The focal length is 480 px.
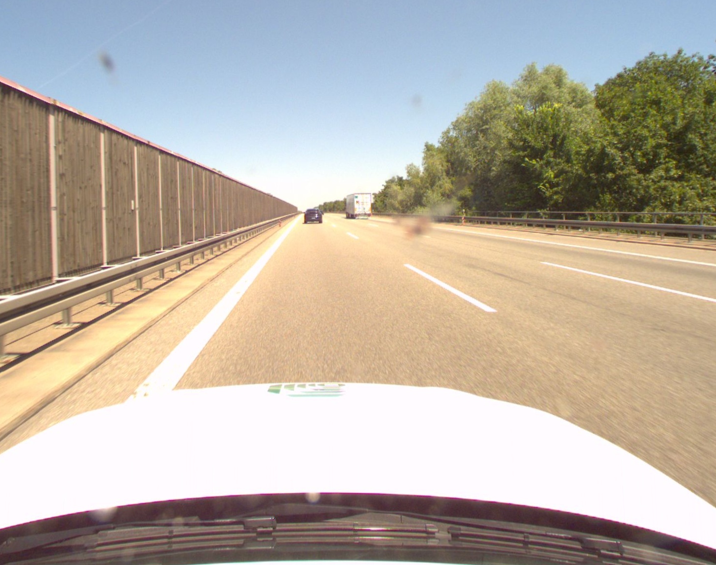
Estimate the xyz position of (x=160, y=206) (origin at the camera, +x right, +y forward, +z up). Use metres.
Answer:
(-5.79, 13.22, 2.16)

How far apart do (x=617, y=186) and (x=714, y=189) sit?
415 cm

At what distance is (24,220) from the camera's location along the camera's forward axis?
6562mm

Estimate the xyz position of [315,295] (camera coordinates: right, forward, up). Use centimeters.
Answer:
(-80, 864, -20)

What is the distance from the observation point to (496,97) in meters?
43.7

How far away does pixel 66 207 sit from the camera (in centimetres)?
773

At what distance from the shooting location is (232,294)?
342 inches

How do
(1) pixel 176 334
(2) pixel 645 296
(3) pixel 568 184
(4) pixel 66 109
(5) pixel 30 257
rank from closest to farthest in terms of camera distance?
(1) pixel 176 334 → (5) pixel 30 257 → (4) pixel 66 109 → (2) pixel 645 296 → (3) pixel 568 184

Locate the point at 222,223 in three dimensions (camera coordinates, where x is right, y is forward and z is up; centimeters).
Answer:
(-691, 2345, 294)

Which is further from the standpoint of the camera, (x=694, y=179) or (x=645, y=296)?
(x=694, y=179)

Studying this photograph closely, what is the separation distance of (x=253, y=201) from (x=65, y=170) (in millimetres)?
30250

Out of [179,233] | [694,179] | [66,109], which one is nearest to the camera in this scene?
[66,109]

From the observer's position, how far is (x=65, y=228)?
25.5 ft

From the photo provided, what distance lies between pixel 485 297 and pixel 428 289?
119 cm

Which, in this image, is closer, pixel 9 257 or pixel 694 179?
pixel 9 257

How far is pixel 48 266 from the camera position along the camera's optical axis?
7.28 meters

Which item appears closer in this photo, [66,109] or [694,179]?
[66,109]

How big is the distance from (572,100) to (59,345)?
4374 centimetres

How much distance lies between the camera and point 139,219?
1149cm

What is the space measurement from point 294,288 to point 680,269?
31.5ft

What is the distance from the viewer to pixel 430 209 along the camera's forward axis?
66.5 m

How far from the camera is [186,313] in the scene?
23.1ft

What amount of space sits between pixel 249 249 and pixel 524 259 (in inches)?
372
